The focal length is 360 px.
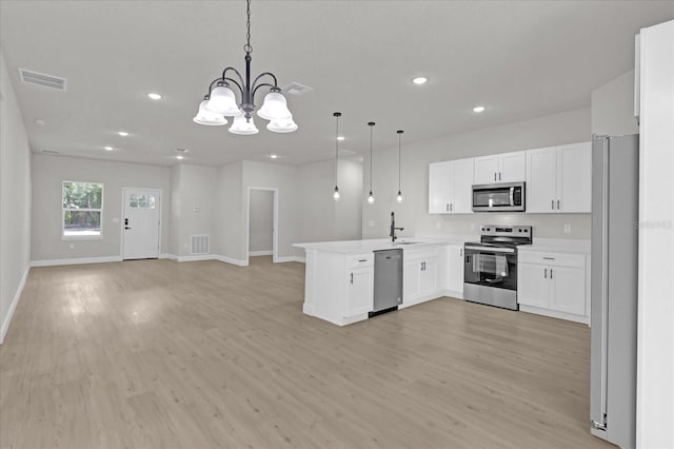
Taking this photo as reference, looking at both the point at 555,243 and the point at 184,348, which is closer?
the point at 184,348

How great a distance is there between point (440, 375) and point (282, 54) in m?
3.18

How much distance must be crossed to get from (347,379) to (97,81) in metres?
4.16

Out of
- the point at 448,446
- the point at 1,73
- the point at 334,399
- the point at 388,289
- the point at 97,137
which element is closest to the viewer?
the point at 448,446

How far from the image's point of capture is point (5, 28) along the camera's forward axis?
2.91m

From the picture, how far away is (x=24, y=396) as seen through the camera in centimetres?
256

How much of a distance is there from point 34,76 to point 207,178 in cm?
663

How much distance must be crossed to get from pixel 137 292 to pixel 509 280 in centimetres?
588

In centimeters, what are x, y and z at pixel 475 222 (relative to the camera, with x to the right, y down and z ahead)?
(233, -3, 598)

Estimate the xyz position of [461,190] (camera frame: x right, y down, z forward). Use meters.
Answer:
(2.05, -0.56, 5.87)

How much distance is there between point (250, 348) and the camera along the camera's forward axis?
3.53m

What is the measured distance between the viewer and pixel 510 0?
2.51m

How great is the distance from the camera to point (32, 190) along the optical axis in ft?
28.3

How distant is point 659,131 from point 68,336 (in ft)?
16.9

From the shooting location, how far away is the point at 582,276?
14.5 feet

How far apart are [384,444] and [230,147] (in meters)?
6.86

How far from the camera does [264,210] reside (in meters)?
11.9

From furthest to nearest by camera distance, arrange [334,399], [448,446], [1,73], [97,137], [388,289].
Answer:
[97,137], [388,289], [1,73], [334,399], [448,446]

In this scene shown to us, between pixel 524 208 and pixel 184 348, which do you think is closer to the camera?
pixel 184 348

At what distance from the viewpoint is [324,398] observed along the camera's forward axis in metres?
2.56

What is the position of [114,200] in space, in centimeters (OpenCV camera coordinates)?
(-609, -65, 975)

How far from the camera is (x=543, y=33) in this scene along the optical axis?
2939 millimetres

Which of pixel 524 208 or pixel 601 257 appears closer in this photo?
pixel 601 257
